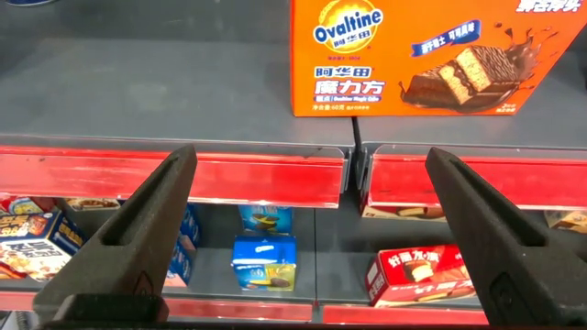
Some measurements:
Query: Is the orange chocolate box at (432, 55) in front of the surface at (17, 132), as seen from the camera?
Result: yes
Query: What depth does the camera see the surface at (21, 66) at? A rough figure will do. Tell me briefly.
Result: About 271 mm from the camera.
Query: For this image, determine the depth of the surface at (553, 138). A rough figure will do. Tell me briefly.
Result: 215 mm.
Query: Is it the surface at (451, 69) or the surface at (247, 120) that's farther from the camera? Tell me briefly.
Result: The surface at (247, 120), by depth.
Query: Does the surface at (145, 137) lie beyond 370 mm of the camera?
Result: no
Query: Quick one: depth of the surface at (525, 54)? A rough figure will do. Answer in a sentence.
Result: It's roughly 189 mm from the lens.
